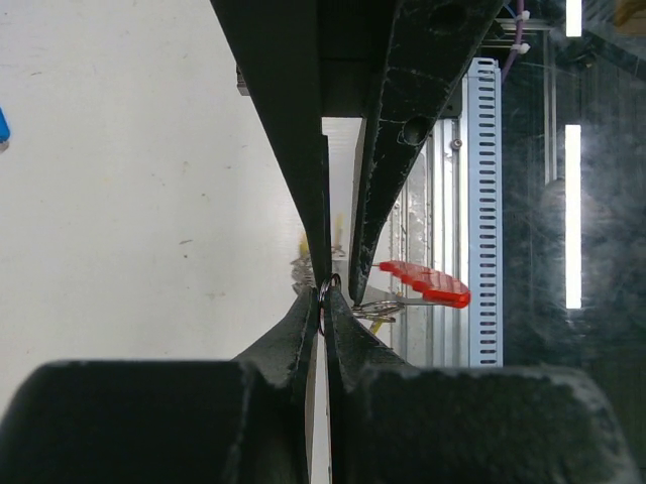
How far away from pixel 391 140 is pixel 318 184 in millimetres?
26

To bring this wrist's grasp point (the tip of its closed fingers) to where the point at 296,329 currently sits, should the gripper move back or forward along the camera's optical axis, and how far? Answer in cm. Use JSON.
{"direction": "back", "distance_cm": 5.0}

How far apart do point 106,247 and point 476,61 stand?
0.479 m

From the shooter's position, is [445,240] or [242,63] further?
[445,240]

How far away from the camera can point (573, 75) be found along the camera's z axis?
17.98 inches

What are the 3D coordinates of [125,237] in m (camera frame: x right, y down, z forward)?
(-0.225, -0.010, 0.448)

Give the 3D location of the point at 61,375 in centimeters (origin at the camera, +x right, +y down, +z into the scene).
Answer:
(-2.3, 1.1, 3.4)

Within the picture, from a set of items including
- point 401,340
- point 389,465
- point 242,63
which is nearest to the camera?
point 389,465

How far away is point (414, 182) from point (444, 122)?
0.078 meters

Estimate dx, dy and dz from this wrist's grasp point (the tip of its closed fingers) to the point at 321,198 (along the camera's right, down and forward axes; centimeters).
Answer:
(-0.1, -3.3, -2.1)

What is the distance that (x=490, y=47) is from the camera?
1.508ft

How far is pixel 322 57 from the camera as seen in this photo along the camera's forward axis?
0.332 ft

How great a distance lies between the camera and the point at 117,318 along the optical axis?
1.458ft

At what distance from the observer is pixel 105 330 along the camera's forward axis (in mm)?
444

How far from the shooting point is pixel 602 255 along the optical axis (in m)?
0.448

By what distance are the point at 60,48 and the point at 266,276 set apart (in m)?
0.361

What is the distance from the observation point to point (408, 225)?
1.473 ft

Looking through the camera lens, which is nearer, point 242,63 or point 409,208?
point 242,63

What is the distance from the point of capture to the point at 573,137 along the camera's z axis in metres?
0.453

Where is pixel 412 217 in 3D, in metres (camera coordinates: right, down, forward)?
(0.101, -0.033, 0.450)

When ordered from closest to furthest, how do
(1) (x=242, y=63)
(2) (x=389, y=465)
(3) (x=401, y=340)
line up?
1. (2) (x=389, y=465)
2. (1) (x=242, y=63)
3. (3) (x=401, y=340)

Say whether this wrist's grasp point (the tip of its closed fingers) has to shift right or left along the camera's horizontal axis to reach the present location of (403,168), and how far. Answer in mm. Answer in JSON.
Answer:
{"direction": "right", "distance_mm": 24}

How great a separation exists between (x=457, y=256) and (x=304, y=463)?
1.342 feet

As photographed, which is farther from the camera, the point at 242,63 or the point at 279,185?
the point at 279,185

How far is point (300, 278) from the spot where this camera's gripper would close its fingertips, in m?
0.286

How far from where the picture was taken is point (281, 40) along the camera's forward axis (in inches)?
3.48

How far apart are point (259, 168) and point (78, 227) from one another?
0.717ft
